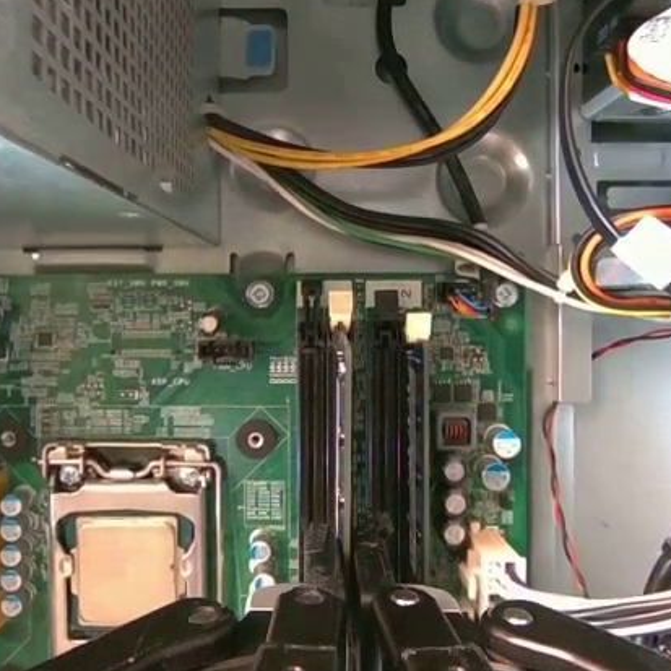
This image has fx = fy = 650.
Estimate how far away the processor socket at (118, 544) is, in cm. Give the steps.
True size ≈ 5.0 cm
Edge pixels: (50, 548), (222, 539)
Apparent size = √((222 - 50)² + (548 - 539)²) = 172 px
Distance from the camera = focal length × true size / apparent size = 650 × 5.0 / 172 = 18.9 cm
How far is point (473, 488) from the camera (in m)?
0.184
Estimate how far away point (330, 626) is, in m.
0.098
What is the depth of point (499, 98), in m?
0.154
